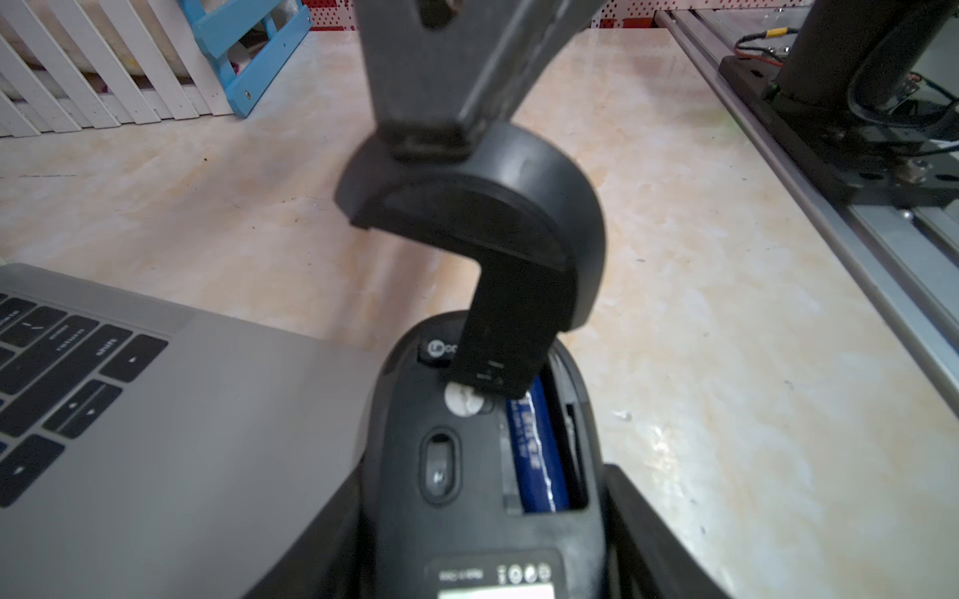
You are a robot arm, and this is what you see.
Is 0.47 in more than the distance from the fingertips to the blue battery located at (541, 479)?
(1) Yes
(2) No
2

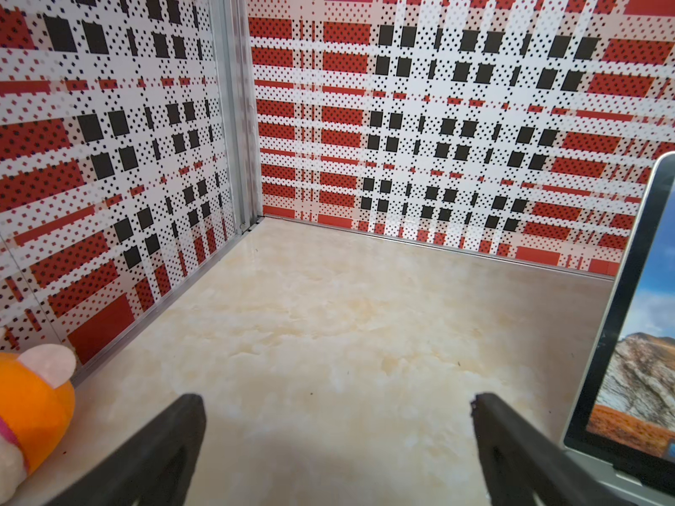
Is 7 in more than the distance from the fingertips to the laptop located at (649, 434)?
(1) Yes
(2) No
2

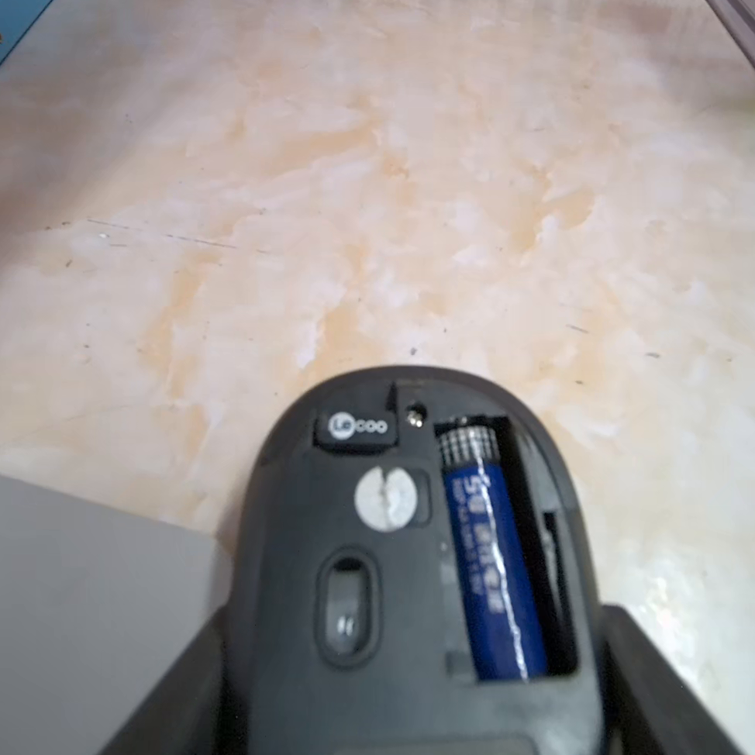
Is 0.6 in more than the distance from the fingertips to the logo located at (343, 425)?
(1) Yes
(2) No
2

